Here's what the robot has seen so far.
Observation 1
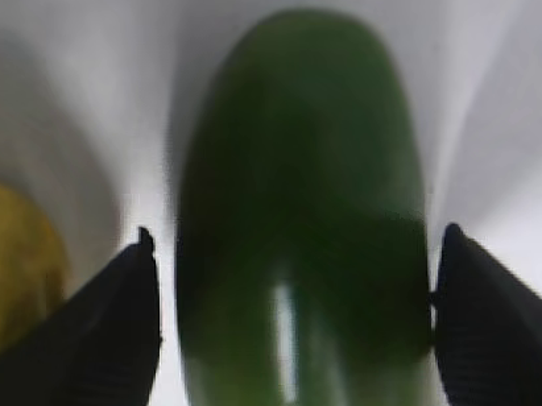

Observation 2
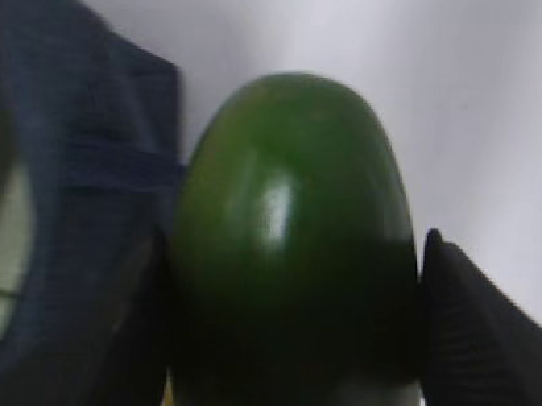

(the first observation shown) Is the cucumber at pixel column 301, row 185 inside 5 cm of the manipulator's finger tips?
yes
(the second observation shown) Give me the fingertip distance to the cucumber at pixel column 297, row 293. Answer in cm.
1.9
